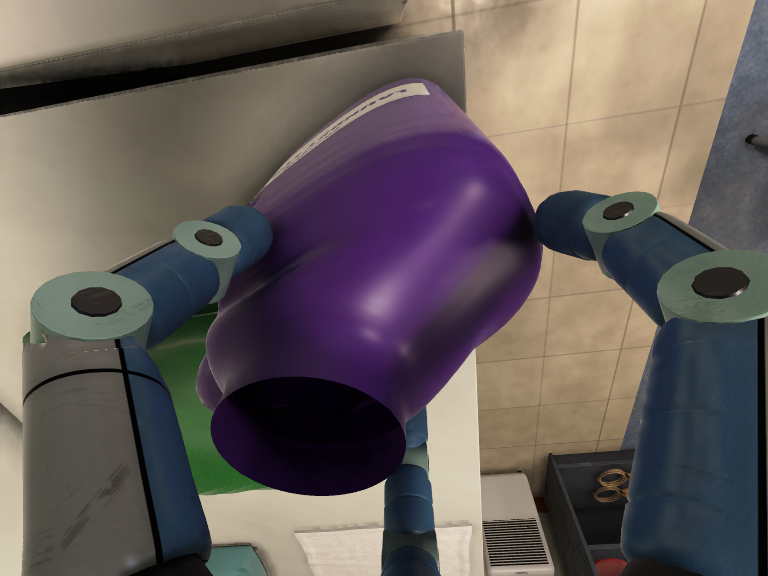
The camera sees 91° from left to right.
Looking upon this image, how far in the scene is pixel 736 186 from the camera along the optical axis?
3.847ft

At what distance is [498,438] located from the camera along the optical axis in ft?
6.19

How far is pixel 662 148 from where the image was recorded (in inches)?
43.85

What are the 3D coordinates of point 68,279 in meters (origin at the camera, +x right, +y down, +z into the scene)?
(-0.057, -0.002, 0.068)

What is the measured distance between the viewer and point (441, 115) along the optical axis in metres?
0.14

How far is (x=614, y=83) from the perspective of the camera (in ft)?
3.36

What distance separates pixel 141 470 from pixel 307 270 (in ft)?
0.20

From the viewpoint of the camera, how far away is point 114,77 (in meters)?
0.77

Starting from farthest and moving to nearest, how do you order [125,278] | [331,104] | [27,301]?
[27,301], [331,104], [125,278]

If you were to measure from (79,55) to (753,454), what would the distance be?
1.423 feet

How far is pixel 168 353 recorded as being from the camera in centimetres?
40.3

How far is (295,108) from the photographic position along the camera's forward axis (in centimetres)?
28.8

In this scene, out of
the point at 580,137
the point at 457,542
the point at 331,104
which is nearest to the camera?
the point at 331,104

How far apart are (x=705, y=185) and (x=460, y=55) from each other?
1315mm

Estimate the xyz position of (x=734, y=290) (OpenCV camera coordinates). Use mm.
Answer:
(56, 0, 61)

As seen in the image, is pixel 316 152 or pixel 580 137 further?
pixel 580 137

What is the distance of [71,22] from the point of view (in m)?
0.27

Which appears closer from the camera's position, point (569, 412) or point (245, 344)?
point (245, 344)

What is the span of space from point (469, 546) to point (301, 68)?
77.2 cm

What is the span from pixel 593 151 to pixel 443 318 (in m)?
1.25

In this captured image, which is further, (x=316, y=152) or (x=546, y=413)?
(x=546, y=413)

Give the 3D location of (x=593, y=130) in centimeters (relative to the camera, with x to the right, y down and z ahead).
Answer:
(60.3, -45.3, 109.1)

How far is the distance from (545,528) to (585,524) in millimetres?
206
